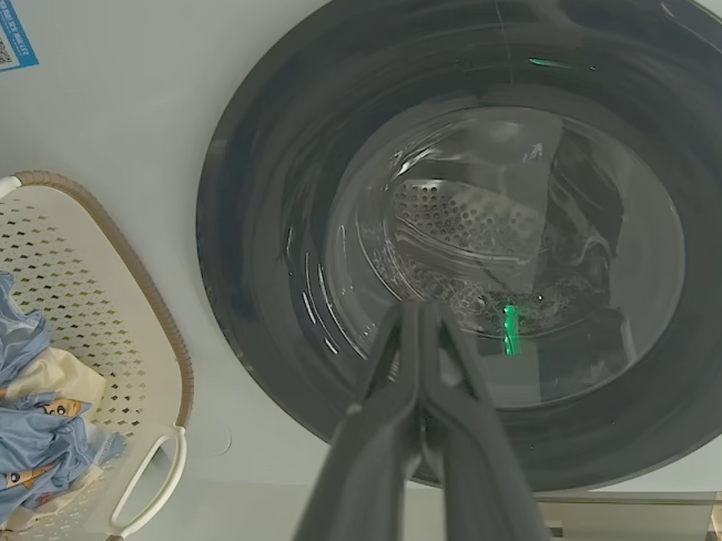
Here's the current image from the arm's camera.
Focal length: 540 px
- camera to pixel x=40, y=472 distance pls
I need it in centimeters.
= 46.0
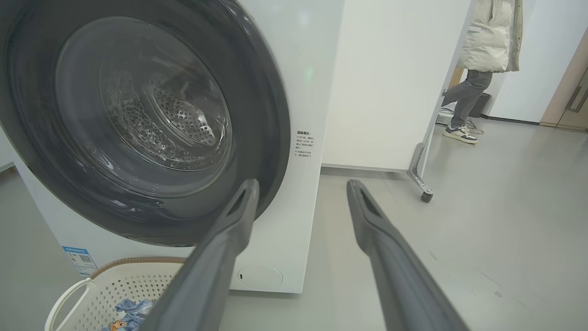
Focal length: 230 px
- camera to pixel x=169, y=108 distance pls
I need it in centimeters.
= 38.0
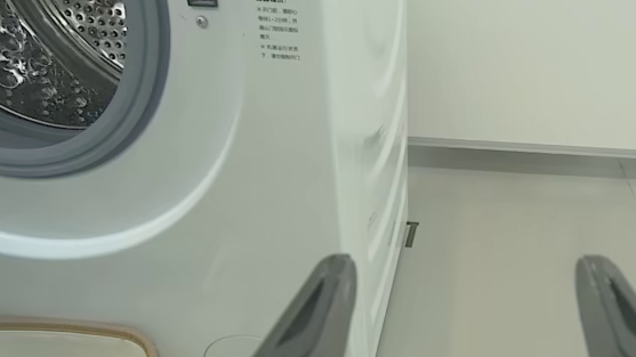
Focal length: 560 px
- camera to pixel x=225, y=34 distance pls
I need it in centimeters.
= 45.5
